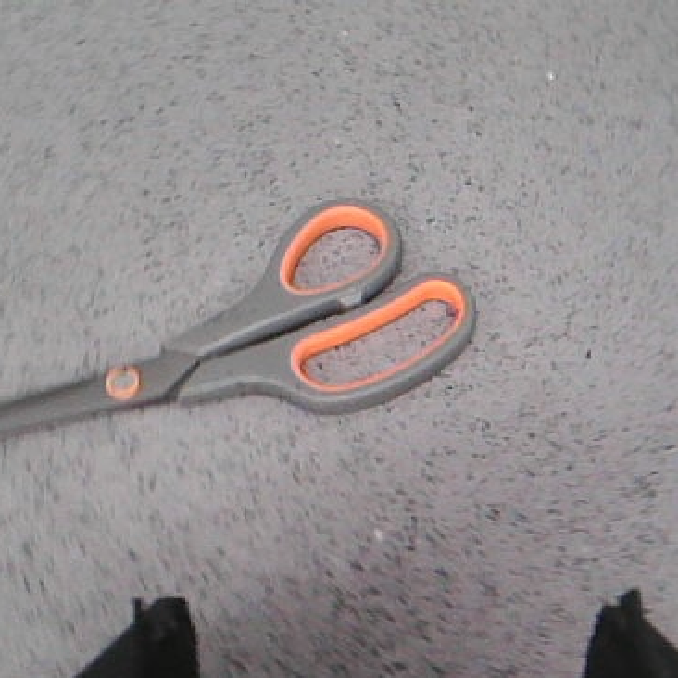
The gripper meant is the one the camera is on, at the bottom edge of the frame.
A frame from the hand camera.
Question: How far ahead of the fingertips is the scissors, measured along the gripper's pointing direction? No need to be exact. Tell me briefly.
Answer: Looks like 20 cm.

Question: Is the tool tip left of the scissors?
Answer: No

